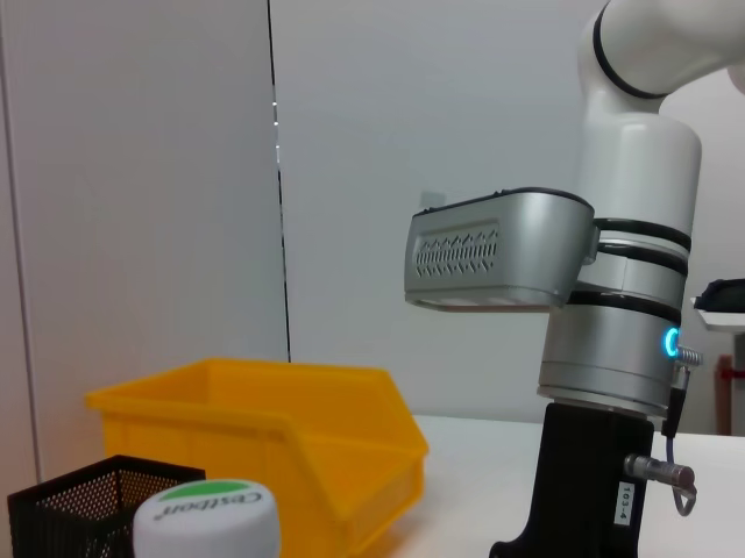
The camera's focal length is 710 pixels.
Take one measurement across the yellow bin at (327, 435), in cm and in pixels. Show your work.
Physical size ≈ 24.0 cm
Opposite edges: (106, 448), (423, 469)
Size in the image = √((423 − 106)² + (469 − 448)²) = 318 px
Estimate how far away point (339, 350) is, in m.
0.917
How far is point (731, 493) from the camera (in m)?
0.606
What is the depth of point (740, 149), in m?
2.625
